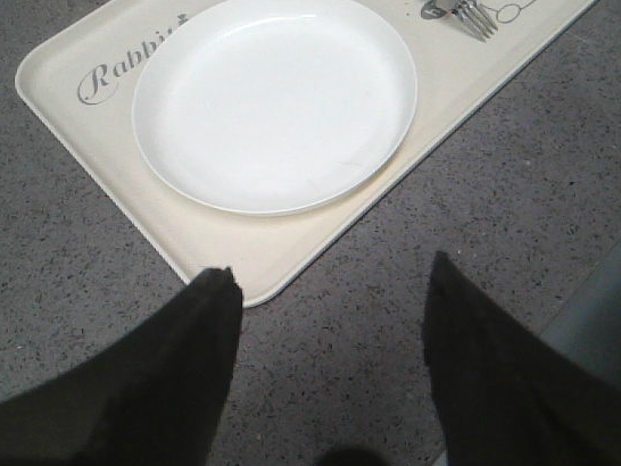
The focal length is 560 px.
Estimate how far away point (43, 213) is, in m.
0.350
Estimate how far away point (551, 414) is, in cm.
7.1
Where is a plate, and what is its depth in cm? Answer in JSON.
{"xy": [275, 101], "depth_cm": 37.6}
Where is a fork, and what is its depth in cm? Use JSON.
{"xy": [457, 1], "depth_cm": 40.7}
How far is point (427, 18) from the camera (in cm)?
40.8
